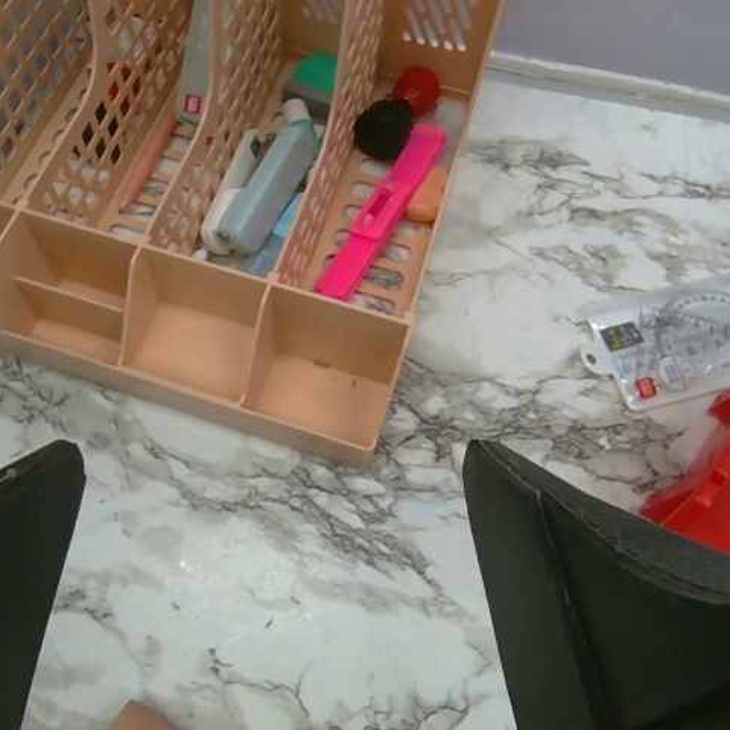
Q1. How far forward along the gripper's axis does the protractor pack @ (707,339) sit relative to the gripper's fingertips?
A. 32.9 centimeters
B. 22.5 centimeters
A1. B

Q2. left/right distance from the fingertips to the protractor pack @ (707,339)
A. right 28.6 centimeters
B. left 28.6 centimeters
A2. A

